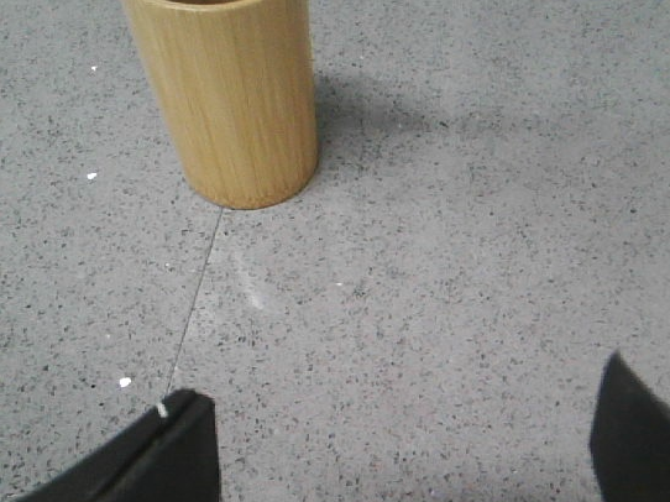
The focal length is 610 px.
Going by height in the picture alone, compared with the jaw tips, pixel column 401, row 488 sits lower.
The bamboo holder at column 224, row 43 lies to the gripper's left.
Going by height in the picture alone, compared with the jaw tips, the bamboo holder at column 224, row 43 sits higher.
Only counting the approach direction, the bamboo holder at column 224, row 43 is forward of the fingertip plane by 7 inches.
